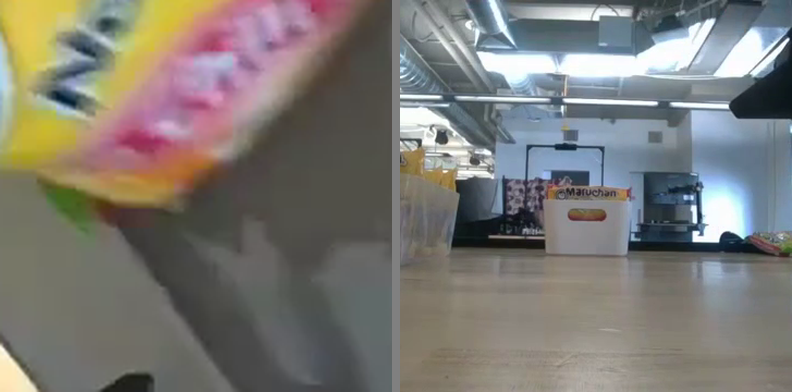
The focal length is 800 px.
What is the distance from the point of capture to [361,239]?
0.175 m

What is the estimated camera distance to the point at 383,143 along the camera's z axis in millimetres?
170

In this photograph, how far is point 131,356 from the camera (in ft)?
0.617

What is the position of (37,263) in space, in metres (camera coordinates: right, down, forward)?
(-0.036, 0.016, 0.185)

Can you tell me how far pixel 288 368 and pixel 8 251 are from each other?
0.071m

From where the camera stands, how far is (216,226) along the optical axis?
0.585 ft

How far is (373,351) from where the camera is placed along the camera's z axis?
0.594 feet

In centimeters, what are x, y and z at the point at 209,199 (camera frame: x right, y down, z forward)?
(0.3, 0.1, 17.7)

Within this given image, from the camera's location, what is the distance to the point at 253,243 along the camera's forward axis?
178 mm

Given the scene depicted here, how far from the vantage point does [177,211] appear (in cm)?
17.8

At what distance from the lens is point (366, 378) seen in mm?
183

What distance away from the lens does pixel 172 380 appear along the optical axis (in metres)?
0.189

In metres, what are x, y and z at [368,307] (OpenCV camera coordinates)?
(0.040, 0.026, 0.179)
